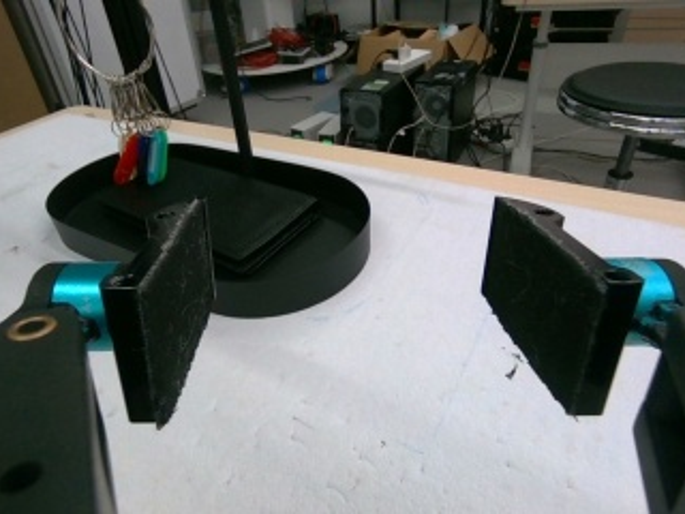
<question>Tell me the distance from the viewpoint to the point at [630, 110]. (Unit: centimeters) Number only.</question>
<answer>85.7</answer>
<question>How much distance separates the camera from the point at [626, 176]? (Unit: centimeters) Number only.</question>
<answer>103.8</answer>
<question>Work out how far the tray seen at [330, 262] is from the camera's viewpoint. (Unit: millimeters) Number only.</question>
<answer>289</answer>
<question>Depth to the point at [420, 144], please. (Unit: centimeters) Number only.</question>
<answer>176.6</answer>
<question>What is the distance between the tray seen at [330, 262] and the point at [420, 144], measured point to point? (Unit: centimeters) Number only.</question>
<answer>156.5</answer>
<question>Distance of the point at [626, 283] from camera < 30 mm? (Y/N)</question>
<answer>N</answer>
